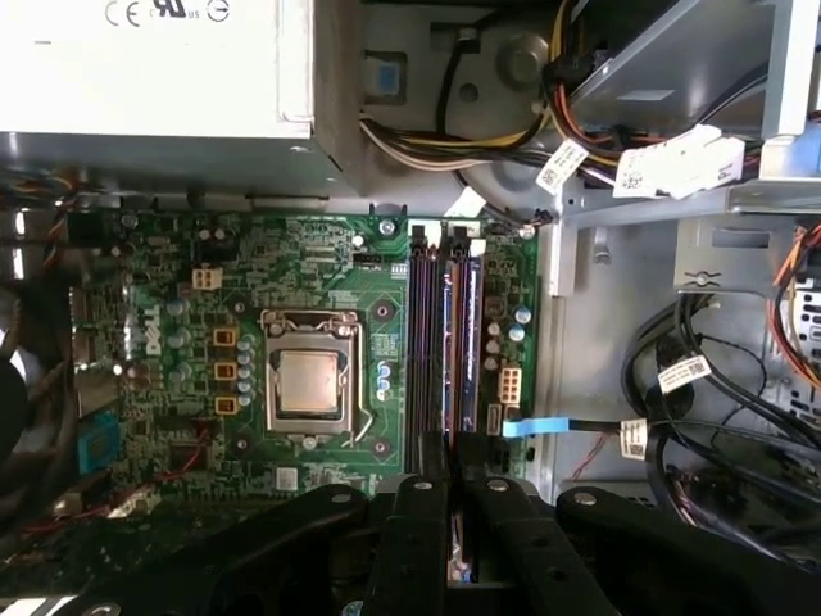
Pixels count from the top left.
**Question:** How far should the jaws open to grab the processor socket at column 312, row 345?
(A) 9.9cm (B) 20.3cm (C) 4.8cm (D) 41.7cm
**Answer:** C

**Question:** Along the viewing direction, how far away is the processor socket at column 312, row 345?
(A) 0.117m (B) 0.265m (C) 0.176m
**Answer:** B

